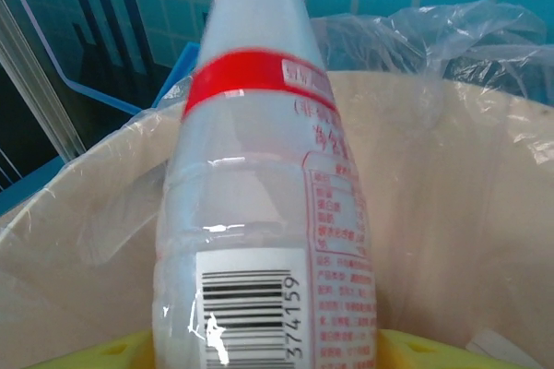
### To tow the bin at 443,221 toward the nearer side edge of the picture, do you pull it left?
[A] yes
[B] no
[B]

### Which side border of the image, right or left, has less space between it and the bin at 443,221?
[A] left
[B] right
[B]

